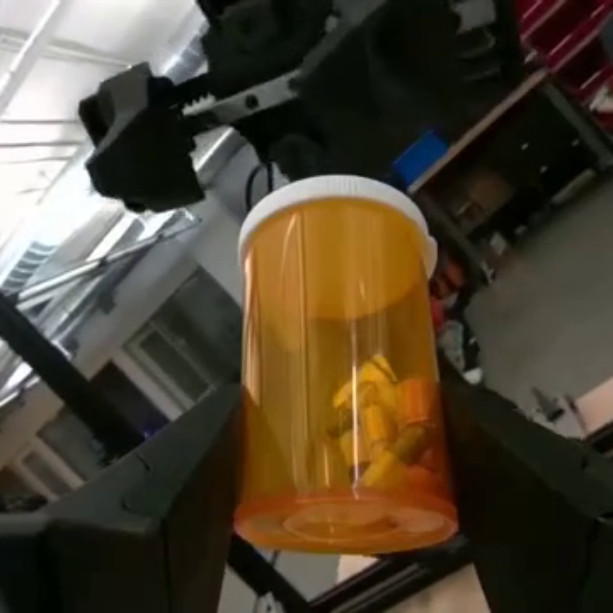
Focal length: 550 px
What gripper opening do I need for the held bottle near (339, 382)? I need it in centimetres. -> 3.6 centimetres
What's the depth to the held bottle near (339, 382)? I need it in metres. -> 0.092 metres
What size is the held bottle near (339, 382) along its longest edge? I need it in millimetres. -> 73 millimetres
